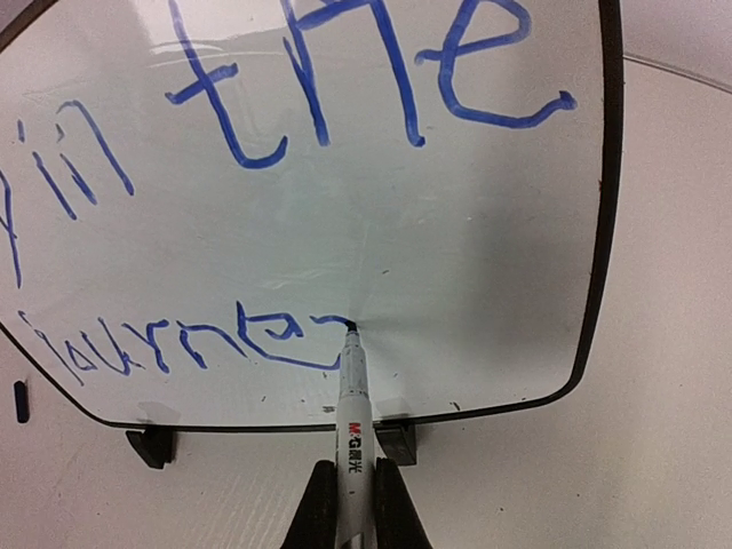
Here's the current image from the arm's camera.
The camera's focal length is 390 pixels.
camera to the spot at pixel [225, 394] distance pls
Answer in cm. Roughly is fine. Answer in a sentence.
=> The spot at pixel [225, 394] lies at roughly 18 centimetres from the camera.
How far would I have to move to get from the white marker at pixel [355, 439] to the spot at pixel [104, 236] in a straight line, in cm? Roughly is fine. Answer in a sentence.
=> The distance from the white marker at pixel [355, 439] to the spot at pixel [104, 236] is 11 centimetres.
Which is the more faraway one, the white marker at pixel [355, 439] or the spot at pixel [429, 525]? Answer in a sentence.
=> Comparing the spot at pixel [429, 525] and the white marker at pixel [355, 439], the more distant object is the spot at pixel [429, 525].
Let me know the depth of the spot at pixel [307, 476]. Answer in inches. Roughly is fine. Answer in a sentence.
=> The spot at pixel [307, 476] sits 8 inches from the camera.
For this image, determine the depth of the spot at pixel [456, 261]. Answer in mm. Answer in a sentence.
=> From the lens, the spot at pixel [456, 261] is about 116 millimetres away.
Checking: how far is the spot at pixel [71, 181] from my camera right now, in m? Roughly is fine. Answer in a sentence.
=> The spot at pixel [71, 181] has a depth from the camera of 0.11 metres.
